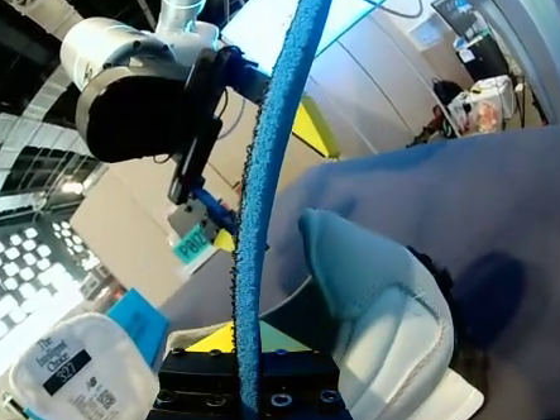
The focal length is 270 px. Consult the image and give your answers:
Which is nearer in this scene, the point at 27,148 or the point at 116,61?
the point at 116,61

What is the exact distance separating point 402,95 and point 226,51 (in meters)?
2.572

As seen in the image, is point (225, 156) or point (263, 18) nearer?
point (263, 18)

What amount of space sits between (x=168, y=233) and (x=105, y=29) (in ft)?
7.472

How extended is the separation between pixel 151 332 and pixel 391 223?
563 mm

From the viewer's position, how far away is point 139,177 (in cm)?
217.3

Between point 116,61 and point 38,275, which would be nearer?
point 116,61

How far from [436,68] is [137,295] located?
298.3 centimetres

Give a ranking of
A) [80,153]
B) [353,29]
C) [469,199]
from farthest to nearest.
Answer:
[80,153], [353,29], [469,199]

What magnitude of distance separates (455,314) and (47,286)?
6337 millimetres

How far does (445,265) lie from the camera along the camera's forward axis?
0.585 ft

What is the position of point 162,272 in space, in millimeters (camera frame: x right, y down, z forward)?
(-1112, 596, 2323)

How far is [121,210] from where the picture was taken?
7.201 feet

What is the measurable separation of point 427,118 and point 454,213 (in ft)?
8.566

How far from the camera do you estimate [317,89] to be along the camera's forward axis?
2054mm

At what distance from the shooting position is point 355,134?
2154 millimetres

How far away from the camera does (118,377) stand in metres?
0.107

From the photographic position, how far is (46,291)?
3764 mm

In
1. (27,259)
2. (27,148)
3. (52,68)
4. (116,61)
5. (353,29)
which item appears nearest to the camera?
(116,61)

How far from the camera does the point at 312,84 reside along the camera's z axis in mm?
2039

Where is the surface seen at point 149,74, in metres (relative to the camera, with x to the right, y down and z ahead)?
(-0.084, -0.093, 0.147)

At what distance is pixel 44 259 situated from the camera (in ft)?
13.147

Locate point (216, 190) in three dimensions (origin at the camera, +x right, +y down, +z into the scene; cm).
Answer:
(-48.7, -15.4, 202.9)
